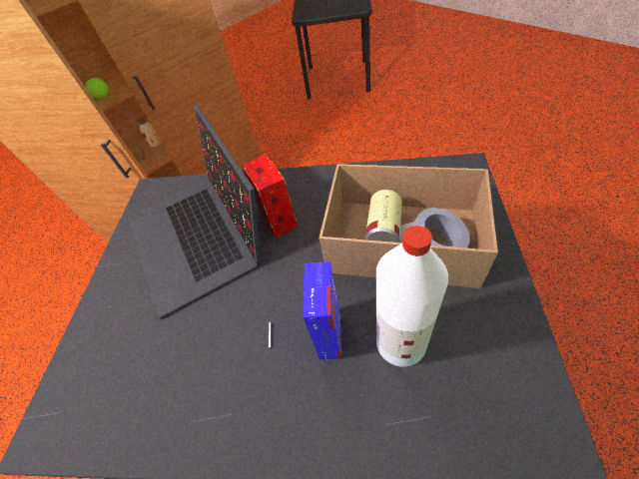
From where the picture was taken, the box at x=271, y=195 is about 70 centimeters away.
The bottle at x=408, y=297 lies at a distance from the box at x=271, y=195 of about 39 centimeters.
In this image, the depth of the surface at x=350, y=235 is roughly 78 centimeters.
Seen from the camera, the surface at x=157, y=244 lies at a depth of 82 centimeters.
From the viewpoint of this photo, the bottle at x=408, y=297 is 41 centimeters away.
The camera sees the can at x=384, y=217 at a depth of 67 centimeters.
